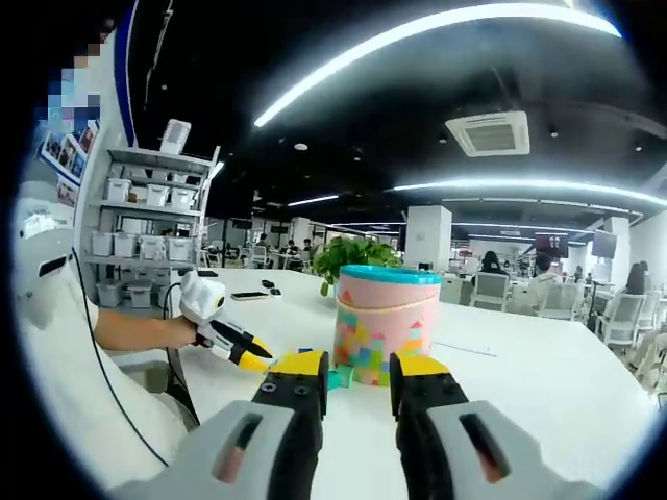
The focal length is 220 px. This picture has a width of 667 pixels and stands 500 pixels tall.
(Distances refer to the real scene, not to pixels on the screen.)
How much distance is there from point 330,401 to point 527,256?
246.82 inches

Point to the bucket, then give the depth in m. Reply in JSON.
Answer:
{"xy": [380, 318], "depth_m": 0.330}

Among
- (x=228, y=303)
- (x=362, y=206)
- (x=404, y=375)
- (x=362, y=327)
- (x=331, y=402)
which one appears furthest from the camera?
(x=362, y=206)

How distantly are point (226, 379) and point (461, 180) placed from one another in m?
4.27

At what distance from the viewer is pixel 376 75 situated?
1.64 m

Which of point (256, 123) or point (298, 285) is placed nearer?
point (298, 285)

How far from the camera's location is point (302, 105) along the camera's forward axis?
2.24 meters

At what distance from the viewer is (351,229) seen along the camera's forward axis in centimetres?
562.5

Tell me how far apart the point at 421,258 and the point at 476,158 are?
2.75 meters

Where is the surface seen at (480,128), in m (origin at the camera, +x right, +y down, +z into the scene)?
(1.437, -1.389, 1.813)

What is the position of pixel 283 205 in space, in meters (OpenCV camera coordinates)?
(-1.911, -1.382, 5.950)

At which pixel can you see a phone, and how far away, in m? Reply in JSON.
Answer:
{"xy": [250, 296], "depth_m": 0.836}

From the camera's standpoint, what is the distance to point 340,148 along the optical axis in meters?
3.28

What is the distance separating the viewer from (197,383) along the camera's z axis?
0.24m

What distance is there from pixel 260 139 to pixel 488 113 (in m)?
3.30

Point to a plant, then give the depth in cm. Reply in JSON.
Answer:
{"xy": [349, 255], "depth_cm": 77.4}

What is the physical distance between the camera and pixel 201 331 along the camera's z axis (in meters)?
0.27

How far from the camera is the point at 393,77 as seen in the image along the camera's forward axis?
1630mm

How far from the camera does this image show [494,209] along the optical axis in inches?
193.14

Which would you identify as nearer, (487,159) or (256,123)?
(256,123)
